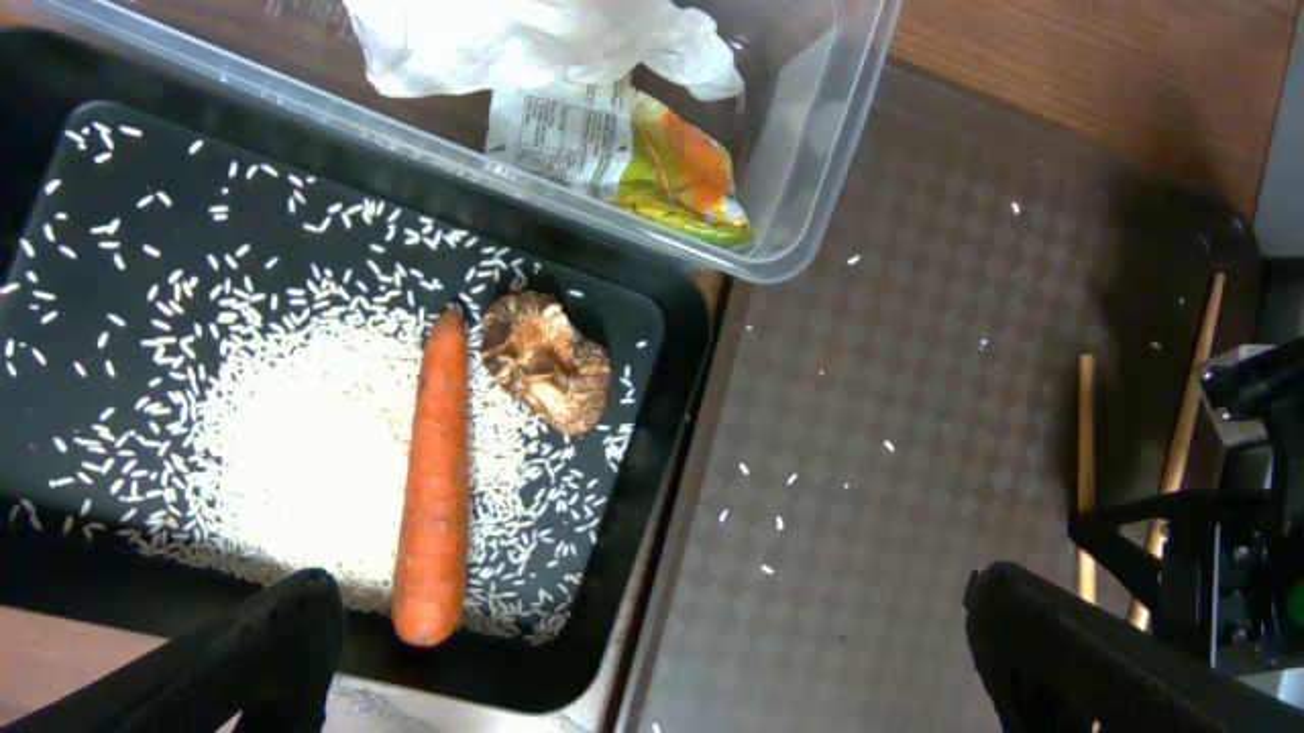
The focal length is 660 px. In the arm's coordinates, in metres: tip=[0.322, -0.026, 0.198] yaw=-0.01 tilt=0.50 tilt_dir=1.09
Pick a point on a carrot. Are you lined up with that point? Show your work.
Carrot: at (437, 501)
Spot straight below the gripper: (543, 436)
Offset right in the image ~ -0.043 m
Offset up in the image ~ -0.022 m
Image right, in the arm's axes = (cos(yaw), sin(yaw)) = (cos(-0.01), sin(-0.01)) = (1.000, -0.010)
Image up, in the arm's axes = (-sin(yaw), cos(yaw)) = (0.010, 1.000)
Move = offset right * image right + offset up * image up = -0.043 * (1.000, -0.010) + (-0.022) * (0.010, 1.000) = (-0.043, -0.022) m
Goal = tip + move = (0.322, -0.026) + (-0.043, -0.022) = (0.279, -0.048) m
Length of the move = sqrt((-0.043)**2 + (-0.022)**2) = 0.048 m
Lined up (within 0.02 m)? 0.048 >= 0.02, so no
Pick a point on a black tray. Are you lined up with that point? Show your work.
Black tray: at (106, 587)
Spot straight below the gripper: (543, 436)
Offset right in the image ~ -0.163 m
Offset up in the image ~ -0.054 m
Image right, in the arm's axes = (cos(yaw), sin(yaw)) = (cos(-0.01), sin(-0.01)) = (1.000, -0.010)
Image up, in the arm's axes = (-sin(yaw), cos(yaw)) = (0.010, 1.000)
Move = offset right * image right + offset up * image up = -0.163 * (1.000, -0.010) + (-0.054) * (0.010, 1.000) = (-0.164, -0.052) m
Goal = tip + move = (0.322, -0.026) + (-0.164, -0.052) = (0.158, -0.078) m
Length of the move = sqrt((-0.164)**2 + (-0.052)**2) = 0.172 m
Lined up (within 0.02 m)? 0.172 >= 0.02, so no
